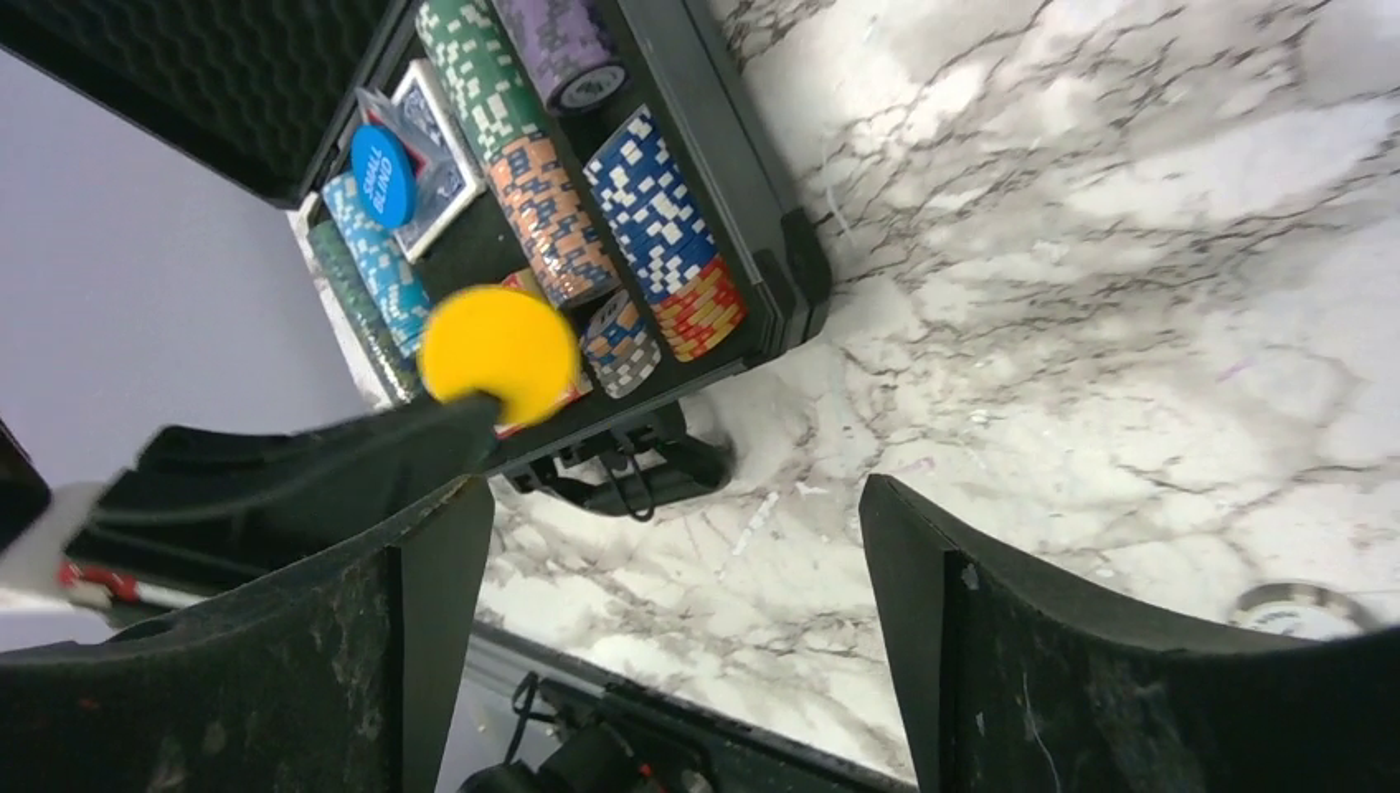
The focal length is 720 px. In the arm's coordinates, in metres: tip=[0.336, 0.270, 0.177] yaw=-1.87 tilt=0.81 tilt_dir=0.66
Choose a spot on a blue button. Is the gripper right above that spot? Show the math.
Blue button: at (382, 164)
Spot straight below the gripper: (980, 304)
Gap right in the picture ≈ -0.265 m
Gap up in the picture ≈ 0.039 m
Picture right, in the arm's axes = (cos(yaw), sin(yaw)) = (cos(-1.87), sin(-1.87)) = (-0.295, -0.956)
Picture up, in the arm's axes = (-sin(yaw), cos(yaw)) = (0.956, -0.295)
Move = gap right × picture right + gap up × picture up = -0.265 × (-0.295, -0.956) + 0.039 × (0.956, -0.295) = (0.115, 0.242) m
Goal = tip + move = (0.336, 0.270) + (0.115, 0.242) = (0.451, 0.512) m
Length of the move = √(0.115² + 0.242²) = 0.268 m
Lined up (within 0.02 m)? 0.268 ≥ 0.02, so no
